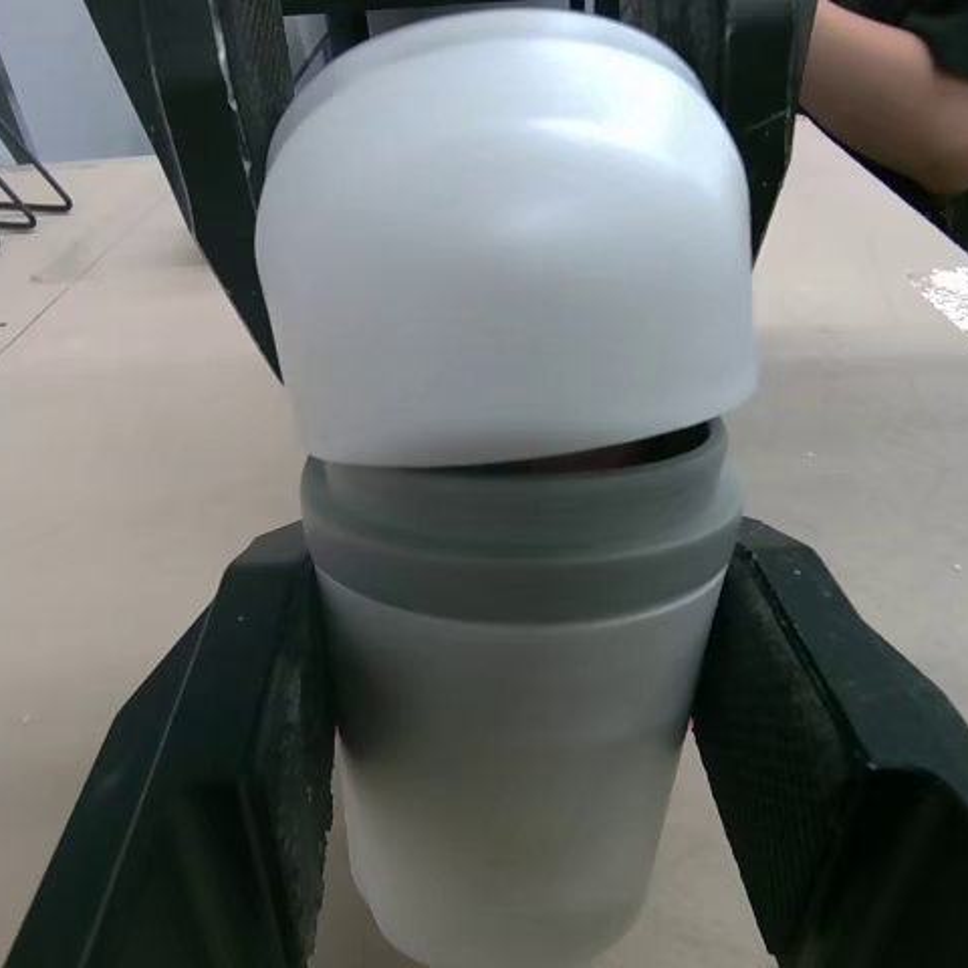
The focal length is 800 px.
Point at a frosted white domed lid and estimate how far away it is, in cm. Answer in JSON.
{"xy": [505, 261], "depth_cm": 5.5}
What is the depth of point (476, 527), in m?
0.06
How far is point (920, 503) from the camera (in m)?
0.20
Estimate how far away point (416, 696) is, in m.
0.07
